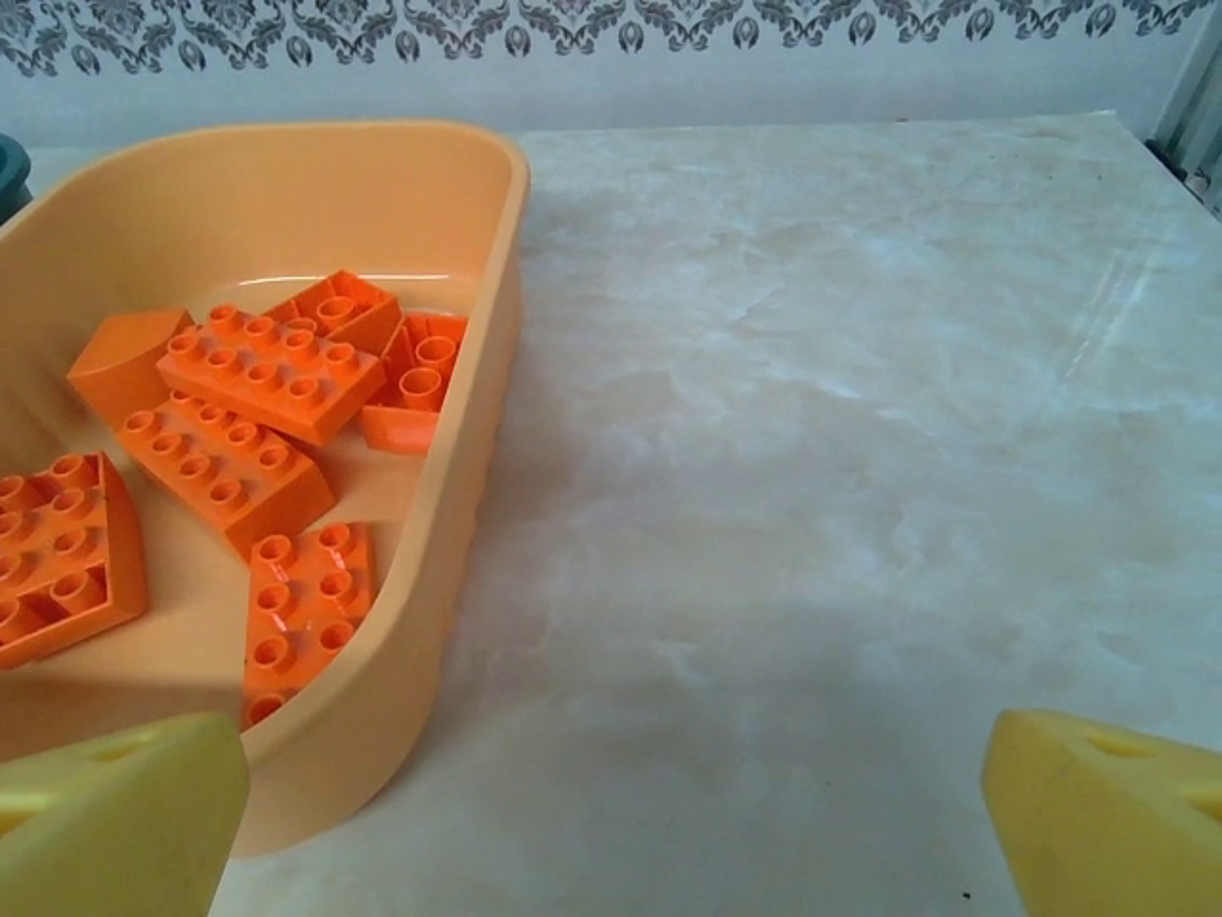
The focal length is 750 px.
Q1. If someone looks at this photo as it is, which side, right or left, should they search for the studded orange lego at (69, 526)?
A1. left

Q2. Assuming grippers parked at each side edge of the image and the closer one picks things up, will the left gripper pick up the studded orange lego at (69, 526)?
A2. yes

